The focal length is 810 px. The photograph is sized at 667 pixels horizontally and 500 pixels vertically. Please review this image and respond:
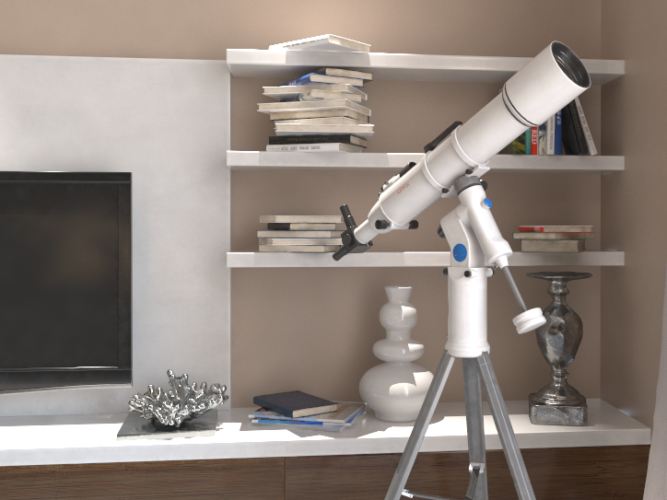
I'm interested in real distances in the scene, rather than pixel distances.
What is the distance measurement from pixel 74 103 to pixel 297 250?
0.91 meters

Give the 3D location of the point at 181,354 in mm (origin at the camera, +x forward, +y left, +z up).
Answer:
(2834, 512, -357)

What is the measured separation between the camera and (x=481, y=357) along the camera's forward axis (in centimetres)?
177

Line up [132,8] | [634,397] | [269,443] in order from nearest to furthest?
1. [269,443]
2. [634,397]
3. [132,8]

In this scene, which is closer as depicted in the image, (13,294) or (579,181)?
(13,294)

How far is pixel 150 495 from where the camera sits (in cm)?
244

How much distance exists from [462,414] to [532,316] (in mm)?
1130

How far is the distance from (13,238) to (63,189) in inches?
8.5

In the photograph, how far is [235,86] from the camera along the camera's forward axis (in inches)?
112

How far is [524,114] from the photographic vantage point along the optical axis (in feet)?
5.39

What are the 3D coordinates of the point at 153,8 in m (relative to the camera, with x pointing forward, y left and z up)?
(2.84, 0.61, 0.83)

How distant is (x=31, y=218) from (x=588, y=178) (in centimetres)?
191

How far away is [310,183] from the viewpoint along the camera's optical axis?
2874mm

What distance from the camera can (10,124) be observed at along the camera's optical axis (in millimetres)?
2795

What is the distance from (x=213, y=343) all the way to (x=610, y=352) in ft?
4.58

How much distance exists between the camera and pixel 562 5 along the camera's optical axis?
288 centimetres

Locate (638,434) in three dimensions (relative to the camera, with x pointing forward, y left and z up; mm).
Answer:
(2479, -956, -579)

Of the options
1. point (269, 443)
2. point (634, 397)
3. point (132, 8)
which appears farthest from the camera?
point (132, 8)

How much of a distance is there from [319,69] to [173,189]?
2.16 ft

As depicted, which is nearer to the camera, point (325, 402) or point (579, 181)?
point (325, 402)

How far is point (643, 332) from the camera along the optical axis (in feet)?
8.31

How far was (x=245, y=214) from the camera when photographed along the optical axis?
2872mm

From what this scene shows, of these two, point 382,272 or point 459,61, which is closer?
point 459,61
